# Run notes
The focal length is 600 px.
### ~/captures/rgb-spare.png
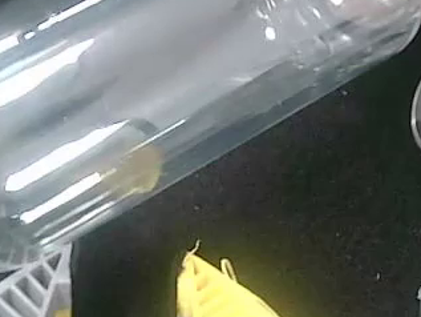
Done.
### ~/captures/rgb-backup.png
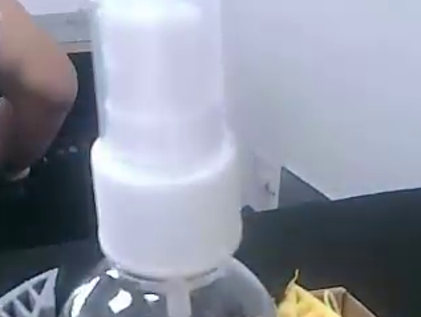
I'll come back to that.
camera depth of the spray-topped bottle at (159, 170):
96 mm
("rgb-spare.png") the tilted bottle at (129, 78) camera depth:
90 mm
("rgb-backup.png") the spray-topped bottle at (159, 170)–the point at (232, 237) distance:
20 mm
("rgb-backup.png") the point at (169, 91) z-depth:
92 mm
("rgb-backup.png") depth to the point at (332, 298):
301 mm
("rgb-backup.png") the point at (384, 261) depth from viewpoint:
472 mm
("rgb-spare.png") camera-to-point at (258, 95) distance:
95 mm
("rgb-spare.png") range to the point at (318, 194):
138 mm
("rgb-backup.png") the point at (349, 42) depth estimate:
1211 mm
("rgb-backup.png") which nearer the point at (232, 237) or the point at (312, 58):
the point at (232, 237)
